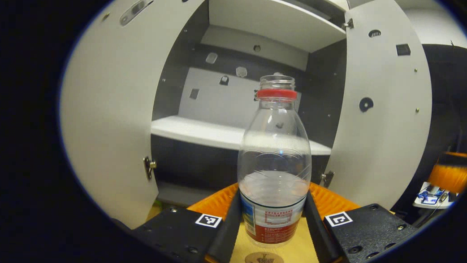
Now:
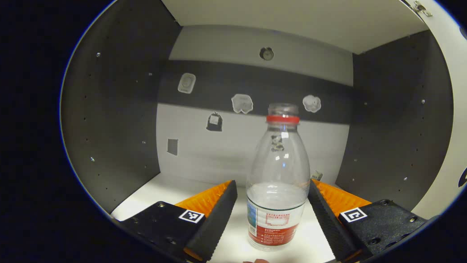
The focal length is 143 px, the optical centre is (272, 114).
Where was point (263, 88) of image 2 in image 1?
[254, 66]
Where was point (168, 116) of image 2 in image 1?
[195, 75]
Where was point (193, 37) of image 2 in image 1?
[217, 33]
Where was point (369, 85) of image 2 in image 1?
[316, 68]
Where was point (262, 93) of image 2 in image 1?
[253, 68]
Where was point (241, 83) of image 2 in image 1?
[242, 62]
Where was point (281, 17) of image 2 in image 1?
[270, 29]
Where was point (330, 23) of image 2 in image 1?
[295, 34]
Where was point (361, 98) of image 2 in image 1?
[311, 76]
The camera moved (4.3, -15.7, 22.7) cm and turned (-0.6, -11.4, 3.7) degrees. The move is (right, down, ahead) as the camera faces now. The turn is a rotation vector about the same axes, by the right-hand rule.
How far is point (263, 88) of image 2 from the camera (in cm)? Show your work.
Match in image 1: (254, 66)
Lens distortion: too large to triangulate
Estimated depth: about 32.5 cm
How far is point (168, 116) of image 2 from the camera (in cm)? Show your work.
Match in image 1: (195, 75)
Lens distortion: too large to triangulate
Estimated depth: about 28.3 cm
